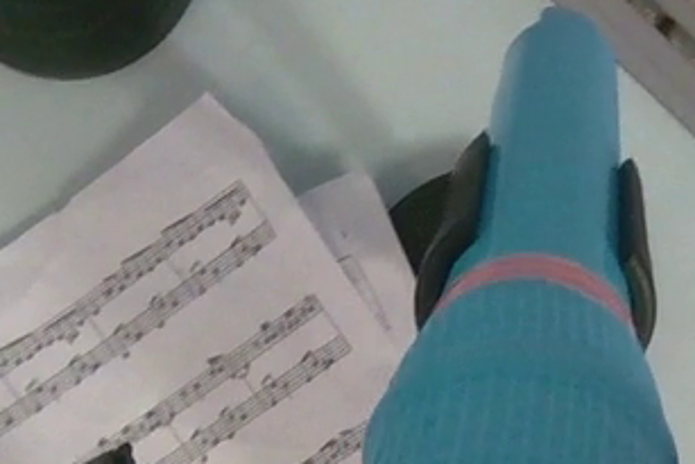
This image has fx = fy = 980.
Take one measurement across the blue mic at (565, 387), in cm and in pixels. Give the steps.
Physical size: about 3.6 cm
Edges: (397, 373), (661, 396)
Apparent size = sqrt((661 - 397)^2 + (396 - 373)^2) = 265 px
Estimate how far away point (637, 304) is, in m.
0.164
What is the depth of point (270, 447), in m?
0.388
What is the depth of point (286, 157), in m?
0.383
